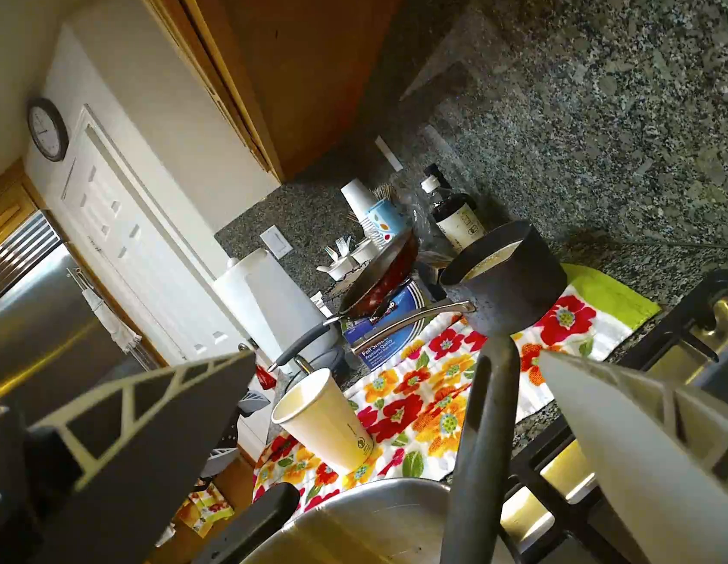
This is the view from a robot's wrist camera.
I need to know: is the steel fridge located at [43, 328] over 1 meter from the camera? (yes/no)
Yes
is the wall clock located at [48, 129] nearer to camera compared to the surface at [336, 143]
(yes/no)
No
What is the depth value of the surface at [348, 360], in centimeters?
81.6 centimeters
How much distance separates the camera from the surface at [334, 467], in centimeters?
49.7 centimeters
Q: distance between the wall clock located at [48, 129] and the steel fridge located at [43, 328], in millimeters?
1062 millimeters
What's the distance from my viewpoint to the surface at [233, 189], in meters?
1.552 meters
